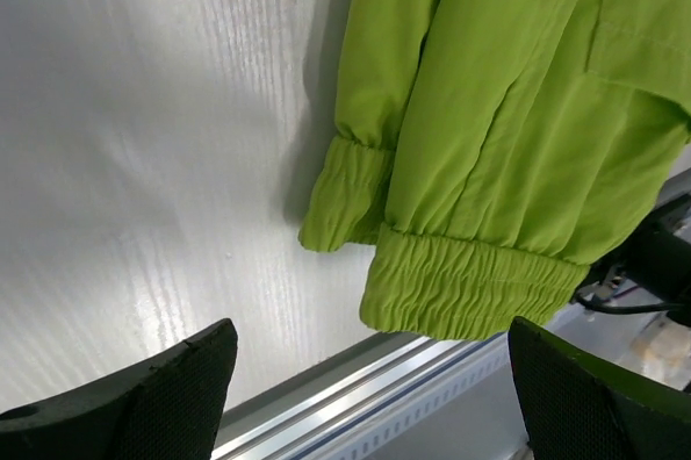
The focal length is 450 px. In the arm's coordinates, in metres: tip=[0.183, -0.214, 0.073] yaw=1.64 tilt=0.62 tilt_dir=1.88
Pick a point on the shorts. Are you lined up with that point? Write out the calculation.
Shorts: pixel (499, 136)
Spot straight below the gripper: (293, 242)
Error right in the image ~ 0.080 m
Error up in the image ~ 0.036 m
Image right, in the arm's axes = (cos(yaw), sin(yaw)) = (cos(1.64), sin(1.64)) = (-0.069, 0.998)
Image up, in the arm's axes = (-sin(yaw), cos(yaw)) = (-0.998, -0.069)
Move = error right * image right + error up * image up = 0.080 * (-0.069, 0.998) + 0.036 * (-0.998, -0.069) = (-0.041, 0.077) m
Goal = tip + move = (0.183, -0.214) + (-0.041, 0.077) = (0.142, -0.137) m
Length of the move = sqrt((-0.041)**2 + 0.077**2) = 0.087 m
Lined up (within 0.02 m)? 0.087 >= 0.02, so no
